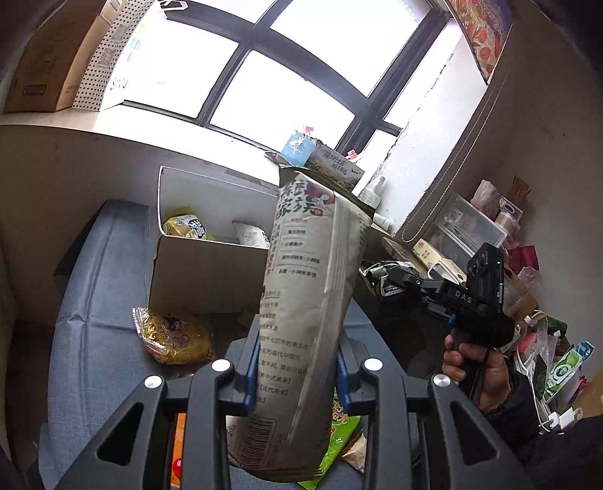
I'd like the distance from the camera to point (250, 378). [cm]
About 7.3 centimeters from the camera.
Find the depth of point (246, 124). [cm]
It's about 90.3 centimeters away.
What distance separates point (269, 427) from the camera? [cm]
I'd say 7.1 centimeters.
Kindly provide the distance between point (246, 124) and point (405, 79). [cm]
Close to 91.8 centimeters.
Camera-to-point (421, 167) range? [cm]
The depth is 79.9 centimeters.
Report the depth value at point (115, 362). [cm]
Around 17.0 centimeters.
